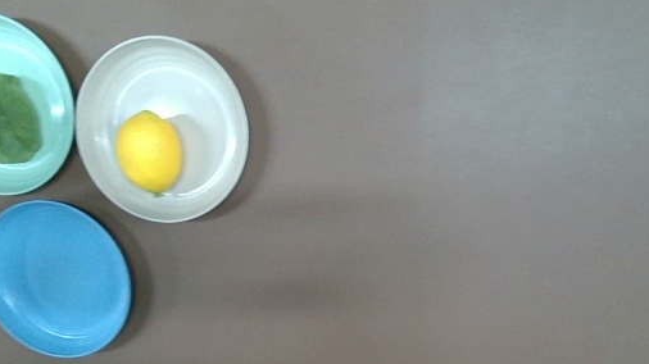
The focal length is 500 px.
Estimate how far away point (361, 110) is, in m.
0.525
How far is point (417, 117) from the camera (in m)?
0.519
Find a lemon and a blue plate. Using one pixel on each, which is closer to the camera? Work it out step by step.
Lemon: pixel (148, 144), depth: about 49.8 cm
Blue plate: pixel (54, 273), depth: about 60.4 cm
Depths: 49.8 < 60.4
Closer to the camera: lemon
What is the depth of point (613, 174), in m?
0.504
